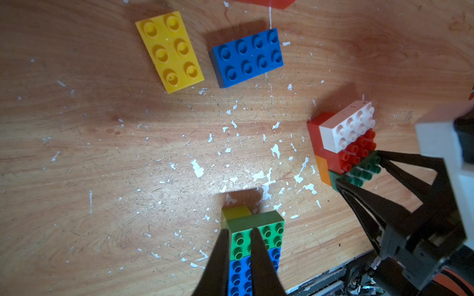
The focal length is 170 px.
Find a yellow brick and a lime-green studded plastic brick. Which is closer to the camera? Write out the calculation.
Yellow brick: at (162, 30), depth ≈ 12.0 cm
Lime-green studded plastic brick: at (269, 221), depth ≈ 18.4 cm
Compare the depths: 12.0 < 18.4
Closer to the camera: yellow brick
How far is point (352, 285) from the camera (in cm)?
35.6
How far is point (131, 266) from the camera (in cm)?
17.2
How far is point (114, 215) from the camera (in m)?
0.15
